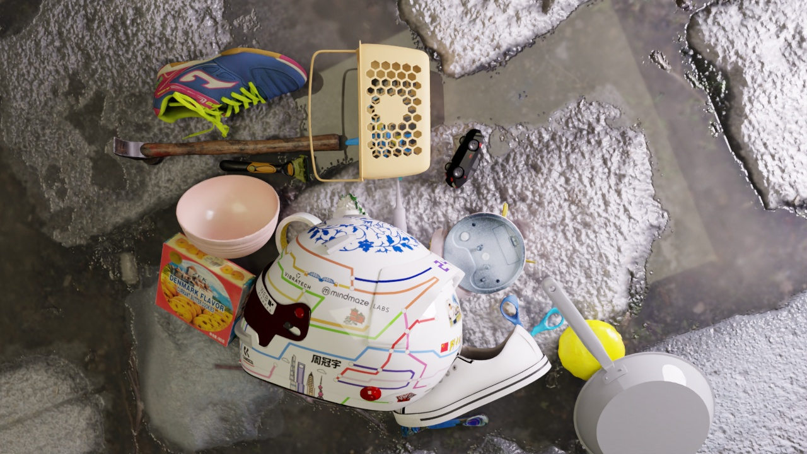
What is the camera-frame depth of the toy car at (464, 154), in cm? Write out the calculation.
Opposite edges: (479, 130), (448, 185)
True size across the view ≈ 9.3 cm
Apparent size = √((479 − 448)² + (185 − 130)²) = 63 px
Focal length ≈ 580 px
Distance from the camera = focal length × true size / apparent size = 580 × 9.3 / 63 = 85.6 cm
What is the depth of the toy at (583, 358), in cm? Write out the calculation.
Opposite edges: (561, 364), (615, 329)
True size across the view ≈ 9.4 cm
Apparent size = √((615 − 561)² + (364 − 329)²) = 64 px
Distance from the camera = focal length × true size / apparent size = 580 × 9.4 / 64 = 85.2 cm
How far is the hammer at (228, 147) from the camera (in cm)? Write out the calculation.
Opposite edges: (113, 150), (346, 147)
True size across the view ≈ 35.5 cm
Apparent size = √((346 − 113)² + (150 − 147)²) = 233 px
Distance from the camera = focal length × true size / apparent size = 580 × 35.5 / 233 = 88.4 cm
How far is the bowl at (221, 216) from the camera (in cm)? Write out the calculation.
Opposite edges: (175, 211), (279, 211)
True size across the view ≈ 15.8 cm
Apparent size = 279 − 175 = 104 px
Distance from the camera = focal length × true size / apparent size = 580 × 15.8 / 104 = 88.1 cm
